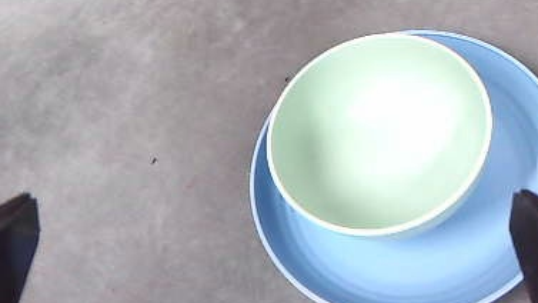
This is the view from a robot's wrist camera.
What forward distance along the gripper's pointing direction separates the fingertips from the blue plate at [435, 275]? Use a full sentence.
=> Measured along the approach axis, the fingertips are short of the blue plate by 7.9 inches.
What forward distance along the gripper's pointing direction separates the fingertips from the green bowl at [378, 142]? Use a full sentence.
=> Measured along the approach axis, the fingertips are short of the green bowl by 11.1 inches.
Do we move right or left to line up with the blue plate? Use a full sentence.
=> To bring the tool in line with the blue plate, nudge it right.
